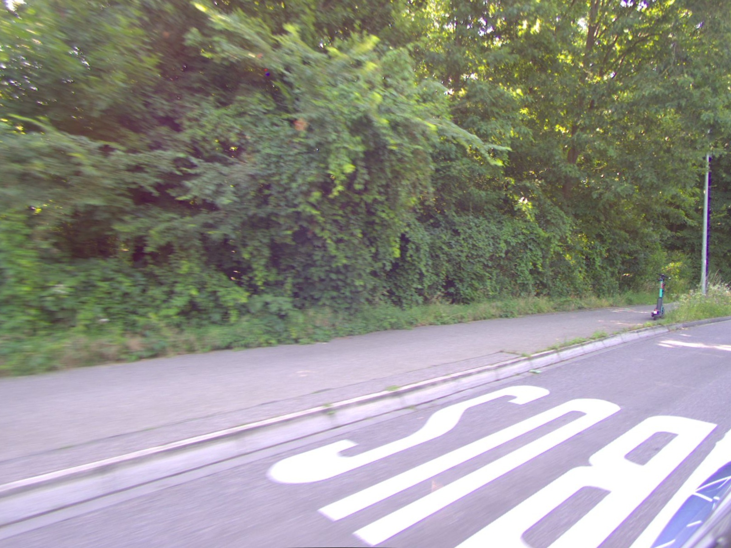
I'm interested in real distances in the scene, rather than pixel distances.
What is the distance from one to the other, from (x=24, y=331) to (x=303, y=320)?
13.0 ft

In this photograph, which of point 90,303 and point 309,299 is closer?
point 90,303

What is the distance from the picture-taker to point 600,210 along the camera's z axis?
16859mm

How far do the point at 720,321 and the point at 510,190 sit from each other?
7090mm

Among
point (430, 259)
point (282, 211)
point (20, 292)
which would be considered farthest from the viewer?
point (430, 259)

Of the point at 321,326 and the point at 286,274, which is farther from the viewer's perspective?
the point at 286,274

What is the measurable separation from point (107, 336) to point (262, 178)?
363cm

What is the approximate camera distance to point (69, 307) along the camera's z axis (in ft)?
21.2

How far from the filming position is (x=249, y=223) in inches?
361

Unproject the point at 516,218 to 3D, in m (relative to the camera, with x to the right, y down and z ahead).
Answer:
(4.94, -1.76, 15.13)

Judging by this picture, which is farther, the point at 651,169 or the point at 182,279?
the point at 651,169

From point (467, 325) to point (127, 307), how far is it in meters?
7.08

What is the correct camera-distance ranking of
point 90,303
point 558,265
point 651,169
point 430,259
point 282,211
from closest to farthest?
1. point 90,303
2. point 282,211
3. point 430,259
4. point 651,169
5. point 558,265

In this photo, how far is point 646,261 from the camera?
2145cm

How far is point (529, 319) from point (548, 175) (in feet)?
24.0

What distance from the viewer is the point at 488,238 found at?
1403 cm

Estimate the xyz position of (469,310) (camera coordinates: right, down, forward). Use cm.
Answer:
(267, 90, 1183)

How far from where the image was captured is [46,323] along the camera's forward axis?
626 cm

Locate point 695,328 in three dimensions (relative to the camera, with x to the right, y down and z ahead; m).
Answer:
(8.36, 1.33, 11.98)

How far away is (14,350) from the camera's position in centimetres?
544

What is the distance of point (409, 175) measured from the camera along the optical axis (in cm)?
915

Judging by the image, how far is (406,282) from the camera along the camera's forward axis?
12176 millimetres

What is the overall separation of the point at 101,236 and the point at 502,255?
1127cm
